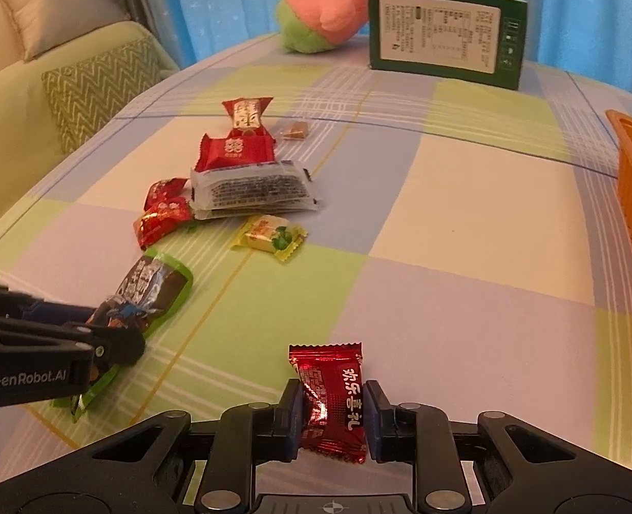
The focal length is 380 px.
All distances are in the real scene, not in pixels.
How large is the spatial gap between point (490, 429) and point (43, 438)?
221 millimetres

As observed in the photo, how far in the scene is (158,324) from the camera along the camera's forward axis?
20.8 centimetres

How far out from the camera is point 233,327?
0.669ft

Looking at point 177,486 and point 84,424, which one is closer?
point 177,486

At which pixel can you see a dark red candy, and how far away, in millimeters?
[333,398], 137 millimeters

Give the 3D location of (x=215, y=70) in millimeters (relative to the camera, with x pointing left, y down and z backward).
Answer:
(163, -303, -557)

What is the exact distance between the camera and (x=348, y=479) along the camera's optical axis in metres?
0.136

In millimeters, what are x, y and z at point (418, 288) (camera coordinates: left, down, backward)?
(-57, 17, -211)

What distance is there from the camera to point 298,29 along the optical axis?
20.66 inches

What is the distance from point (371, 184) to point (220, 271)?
129 mm

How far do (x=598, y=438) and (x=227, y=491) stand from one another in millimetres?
175

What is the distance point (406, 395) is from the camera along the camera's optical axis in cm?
16.6

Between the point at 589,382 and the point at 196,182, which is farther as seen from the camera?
the point at 196,182

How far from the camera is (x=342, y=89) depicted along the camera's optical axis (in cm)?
42.8

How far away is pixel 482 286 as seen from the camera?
207mm

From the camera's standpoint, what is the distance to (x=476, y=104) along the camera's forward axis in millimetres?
387

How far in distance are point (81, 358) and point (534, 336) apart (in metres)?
0.211

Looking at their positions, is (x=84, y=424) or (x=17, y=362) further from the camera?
(x=84, y=424)
